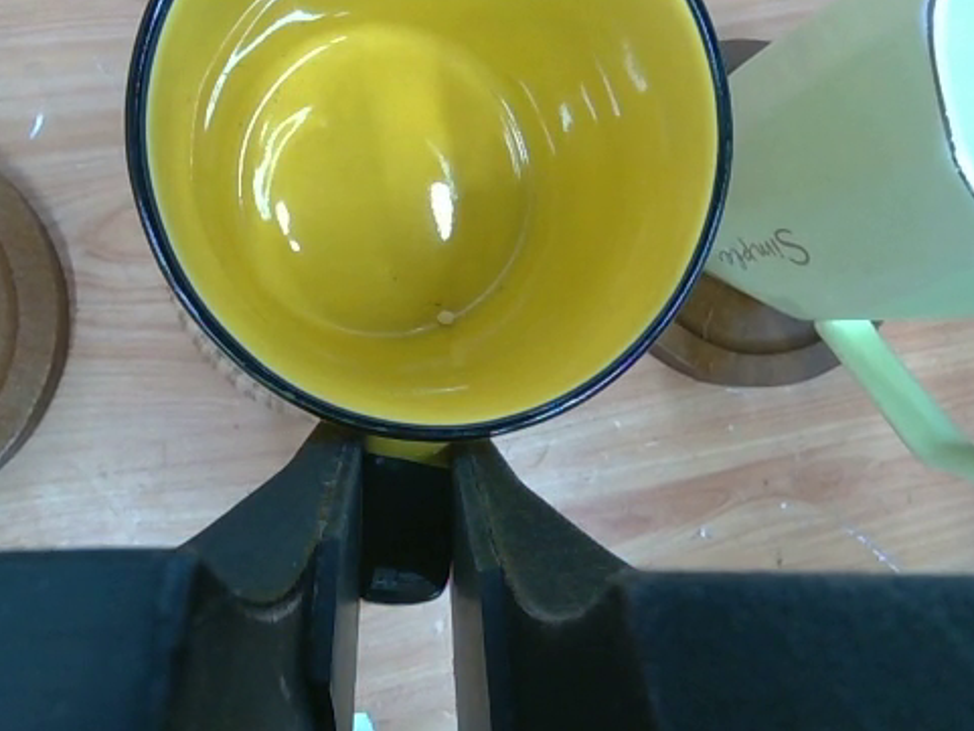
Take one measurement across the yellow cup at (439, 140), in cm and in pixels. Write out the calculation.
Actual size ≈ 8.6 cm
Endpoints: (128, 140), (727, 140)
Size in the image = 727 − 128 = 599 px
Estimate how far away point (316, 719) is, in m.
0.075
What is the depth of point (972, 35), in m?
0.132
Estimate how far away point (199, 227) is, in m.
0.123
